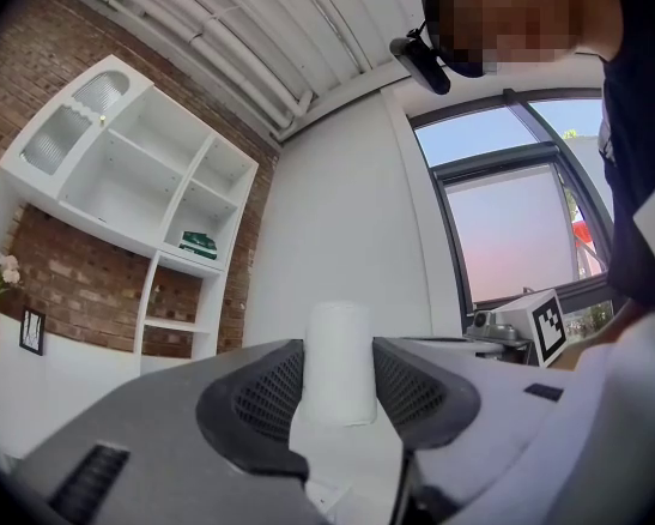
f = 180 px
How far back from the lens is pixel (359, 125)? Around 43.0 inches
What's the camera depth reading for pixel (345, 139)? Around 44.0 inches
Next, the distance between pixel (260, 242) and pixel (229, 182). Around 18.3 inches
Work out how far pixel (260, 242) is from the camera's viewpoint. Around 49.8 inches
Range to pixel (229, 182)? Around 41.4 inches
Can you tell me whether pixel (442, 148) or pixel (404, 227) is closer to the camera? Pixel (404, 227)
